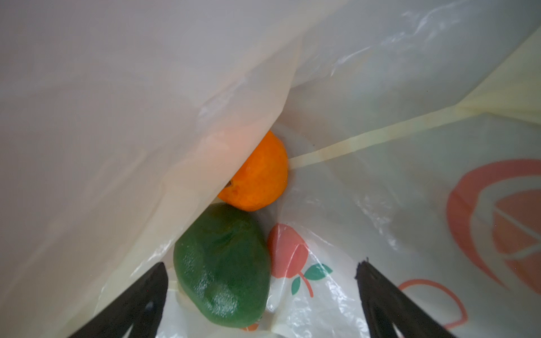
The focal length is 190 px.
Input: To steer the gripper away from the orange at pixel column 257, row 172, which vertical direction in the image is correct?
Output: Down
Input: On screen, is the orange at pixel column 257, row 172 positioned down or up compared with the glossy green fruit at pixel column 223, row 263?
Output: Up
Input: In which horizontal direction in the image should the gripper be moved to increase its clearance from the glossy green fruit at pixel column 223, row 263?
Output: Right
